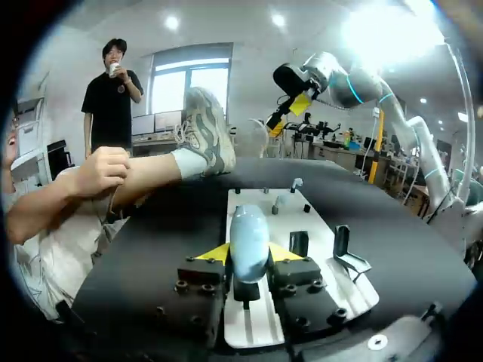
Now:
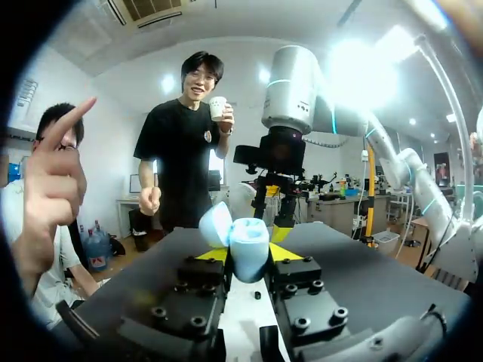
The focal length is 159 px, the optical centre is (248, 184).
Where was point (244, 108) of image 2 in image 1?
[251, 49]
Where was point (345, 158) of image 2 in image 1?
[350, 113]
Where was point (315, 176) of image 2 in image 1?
[320, 123]
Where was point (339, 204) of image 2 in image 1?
[342, 153]
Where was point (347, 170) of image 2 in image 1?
[351, 124]
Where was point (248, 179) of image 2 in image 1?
[252, 118]
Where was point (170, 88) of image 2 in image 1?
[173, 29]
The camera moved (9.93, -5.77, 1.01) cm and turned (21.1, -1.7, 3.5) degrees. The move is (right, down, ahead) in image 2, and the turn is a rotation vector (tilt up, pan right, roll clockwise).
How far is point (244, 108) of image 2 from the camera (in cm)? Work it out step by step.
In image 1: (251, 49)
Lens distortion: too large to triangulate
Estimated depth ≈ 278.9 cm
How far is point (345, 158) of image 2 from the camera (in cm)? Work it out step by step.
In image 1: (350, 113)
Lens distortion: too large to triangulate
Estimated depth ≈ 271.1 cm
